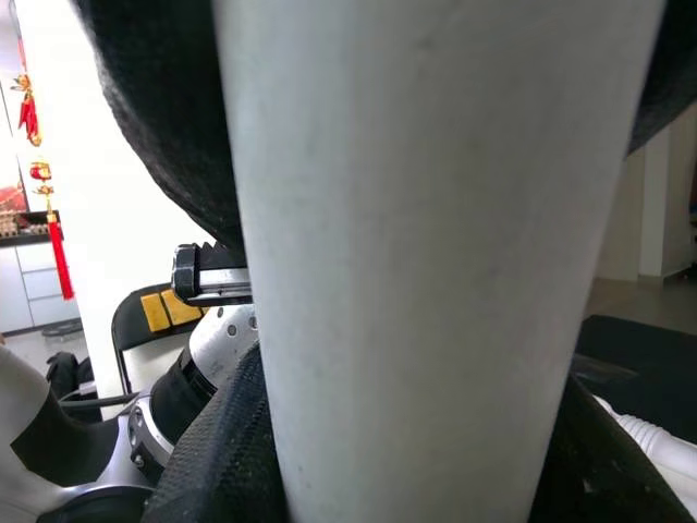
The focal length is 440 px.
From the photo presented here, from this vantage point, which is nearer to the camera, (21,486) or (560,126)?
(560,126)

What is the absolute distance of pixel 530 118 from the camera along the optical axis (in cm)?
4.1

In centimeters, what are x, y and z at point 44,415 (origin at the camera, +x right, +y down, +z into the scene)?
(-17.4, 9.2, 25.5)

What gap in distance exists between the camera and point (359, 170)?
0.04 meters

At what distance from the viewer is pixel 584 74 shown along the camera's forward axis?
41mm

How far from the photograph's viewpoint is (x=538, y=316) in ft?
0.17

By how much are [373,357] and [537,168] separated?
0.03 meters

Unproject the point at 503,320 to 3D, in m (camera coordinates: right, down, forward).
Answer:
(0.018, 0.007, 0.050)

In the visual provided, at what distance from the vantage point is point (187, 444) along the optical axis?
0.06m

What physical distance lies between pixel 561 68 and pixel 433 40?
0.01 metres

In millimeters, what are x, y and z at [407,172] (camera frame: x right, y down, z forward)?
(6, -8, 43)

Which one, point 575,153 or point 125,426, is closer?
point 575,153

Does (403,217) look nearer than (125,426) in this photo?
Yes

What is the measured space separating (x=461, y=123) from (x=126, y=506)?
28.1cm

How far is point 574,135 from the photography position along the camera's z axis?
43 millimetres

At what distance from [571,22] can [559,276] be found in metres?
0.03

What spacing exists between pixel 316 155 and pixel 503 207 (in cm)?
2.0

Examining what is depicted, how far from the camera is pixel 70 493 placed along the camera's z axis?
0.808 feet

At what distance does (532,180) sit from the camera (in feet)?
0.14

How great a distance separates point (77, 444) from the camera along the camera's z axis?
263 mm
